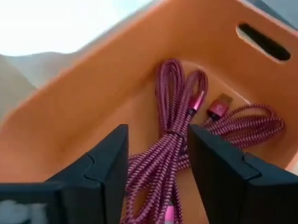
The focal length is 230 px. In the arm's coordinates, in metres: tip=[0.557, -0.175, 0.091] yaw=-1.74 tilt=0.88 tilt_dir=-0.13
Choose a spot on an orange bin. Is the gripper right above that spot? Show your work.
Orange bin: pixel (128, 51)
Going straight down, the gripper lands at: (160, 162)
Offset right in the image ≈ -0.023 m
Offset up in the image ≈ 0.078 m
Image right, in the arm's axes = (cos(yaw), sin(yaw)) = (cos(-1.74), sin(-1.74)) = (-0.168, -0.986)
Image up, in the arm's axes = (-sin(yaw), cos(yaw)) = (0.986, -0.168)
Move = offset right × image right + offset up × image up = -0.023 × (-0.168, -0.986) + 0.078 × (0.986, -0.168) = (0.081, 0.010) m
Goal = tip + move = (0.557, -0.175) + (0.081, 0.010) = (0.638, -0.165) m
Length of the move = √(0.081² + 0.010²) = 0.082 m
Lined up (within 0.02 m)? 0.082 ≥ 0.02, so no
